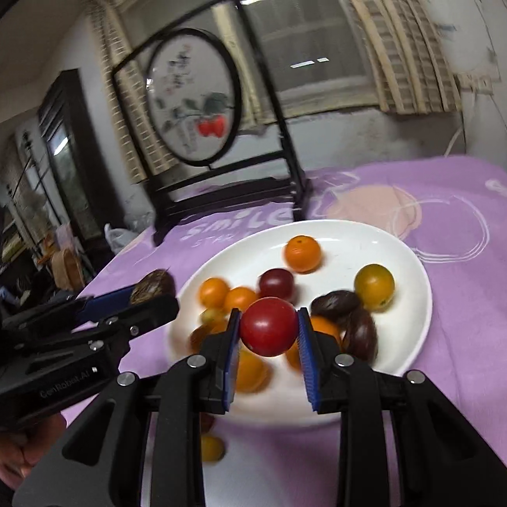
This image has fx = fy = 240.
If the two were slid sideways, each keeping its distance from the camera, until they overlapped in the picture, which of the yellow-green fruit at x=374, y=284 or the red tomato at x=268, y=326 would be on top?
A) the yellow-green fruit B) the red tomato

B)

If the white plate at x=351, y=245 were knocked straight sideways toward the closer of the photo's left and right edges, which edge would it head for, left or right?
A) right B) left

A)

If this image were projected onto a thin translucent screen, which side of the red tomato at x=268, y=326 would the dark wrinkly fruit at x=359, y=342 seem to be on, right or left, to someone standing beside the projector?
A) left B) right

B)

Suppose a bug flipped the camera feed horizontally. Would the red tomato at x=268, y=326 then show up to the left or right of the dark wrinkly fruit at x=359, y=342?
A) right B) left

A)

